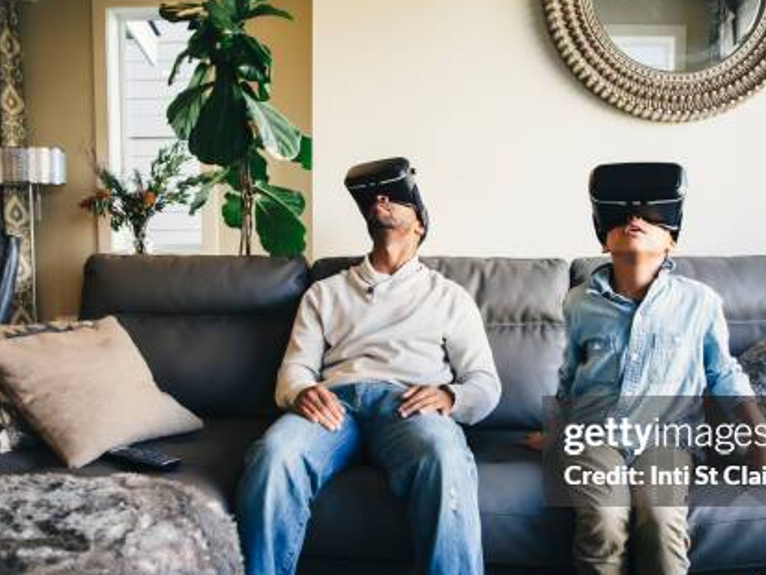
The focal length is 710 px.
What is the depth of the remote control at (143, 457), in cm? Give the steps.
Edges: (106, 453), (179, 465)
Actual size across the view ≈ 15.6 cm
Apparent size = √((179 − 106)² + (465 − 453)²) = 74 px
Distance from the camera = focal length × actual size ÷ apparent size = 710 × 15.6 ÷ 74 = 149.7 cm
